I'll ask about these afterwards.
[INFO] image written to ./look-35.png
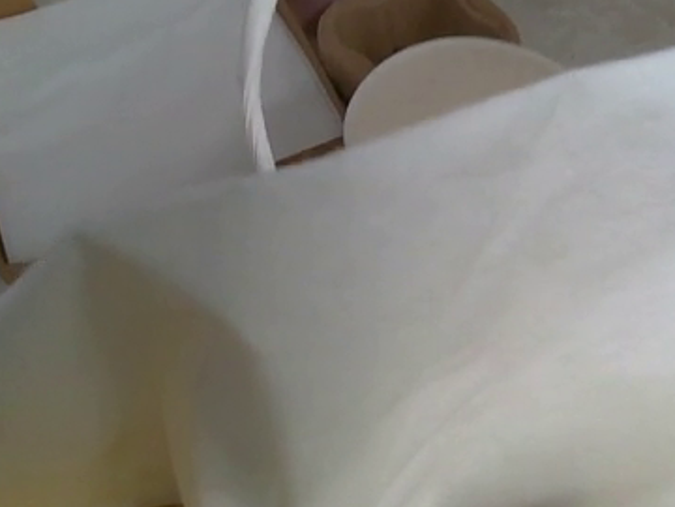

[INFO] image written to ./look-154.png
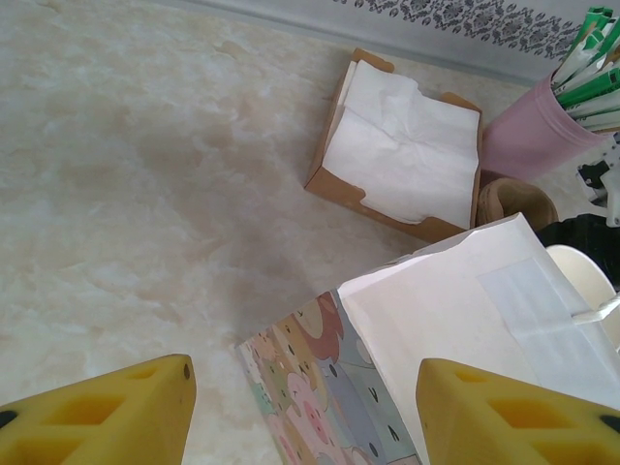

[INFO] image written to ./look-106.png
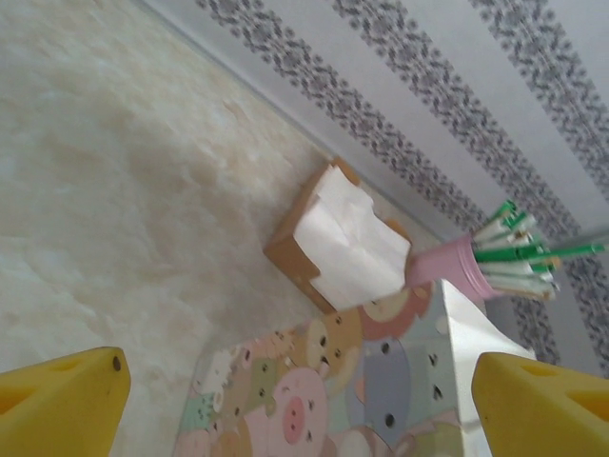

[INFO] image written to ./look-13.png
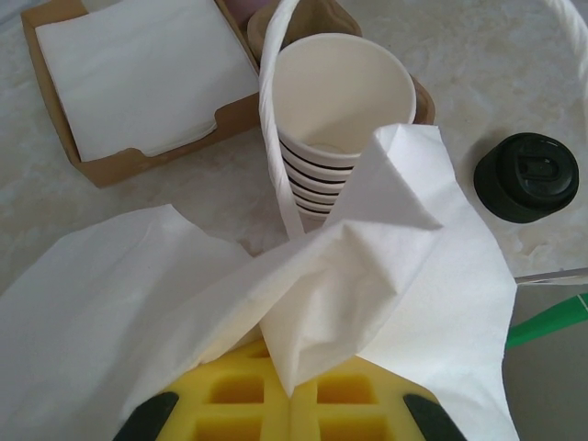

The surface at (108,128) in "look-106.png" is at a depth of 406 mm.
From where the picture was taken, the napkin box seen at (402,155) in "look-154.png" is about 484 mm away.
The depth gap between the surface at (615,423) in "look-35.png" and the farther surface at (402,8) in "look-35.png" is 357 mm.
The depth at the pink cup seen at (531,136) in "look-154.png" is 474 mm.
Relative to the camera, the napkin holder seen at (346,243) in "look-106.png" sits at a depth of 543 mm.
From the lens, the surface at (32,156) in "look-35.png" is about 435 mm away.
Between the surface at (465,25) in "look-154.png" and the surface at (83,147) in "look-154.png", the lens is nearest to the surface at (83,147) in "look-154.png".
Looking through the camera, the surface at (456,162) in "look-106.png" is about 726 mm away.
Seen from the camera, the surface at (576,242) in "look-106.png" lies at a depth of 855 mm.
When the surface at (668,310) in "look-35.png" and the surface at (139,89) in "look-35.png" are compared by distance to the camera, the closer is the surface at (668,310) in "look-35.png".
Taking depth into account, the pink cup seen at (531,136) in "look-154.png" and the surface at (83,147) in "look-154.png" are 528 mm apart.
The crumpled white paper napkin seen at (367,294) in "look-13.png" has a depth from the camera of 59 mm.
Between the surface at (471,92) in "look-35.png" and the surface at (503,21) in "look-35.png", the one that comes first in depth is the surface at (471,92) in "look-35.png".
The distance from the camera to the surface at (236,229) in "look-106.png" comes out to 473 mm.
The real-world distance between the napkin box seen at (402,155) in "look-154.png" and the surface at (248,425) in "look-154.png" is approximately 356 mm.
